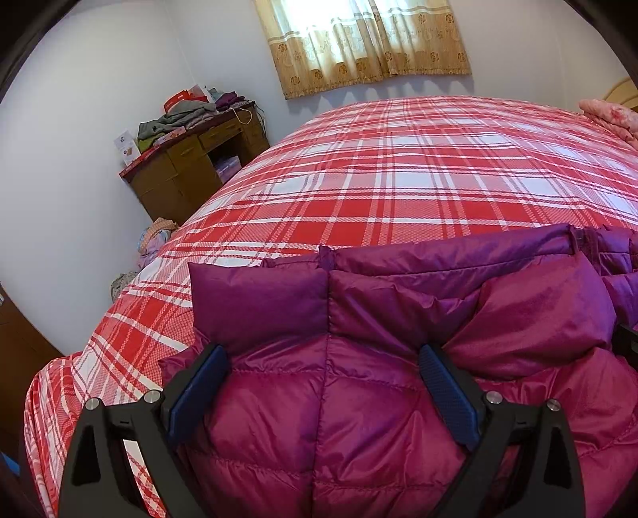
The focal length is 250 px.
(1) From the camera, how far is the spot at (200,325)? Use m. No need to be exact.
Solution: 0.11 meters.
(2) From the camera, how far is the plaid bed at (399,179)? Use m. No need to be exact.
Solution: 0.27 meters.
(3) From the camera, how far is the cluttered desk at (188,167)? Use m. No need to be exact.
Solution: 1.27 meters.
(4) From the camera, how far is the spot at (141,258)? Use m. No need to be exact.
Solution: 1.37 meters.
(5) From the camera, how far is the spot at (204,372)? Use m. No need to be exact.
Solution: 0.09 meters.
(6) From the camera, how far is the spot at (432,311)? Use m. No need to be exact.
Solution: 0.10 meters.
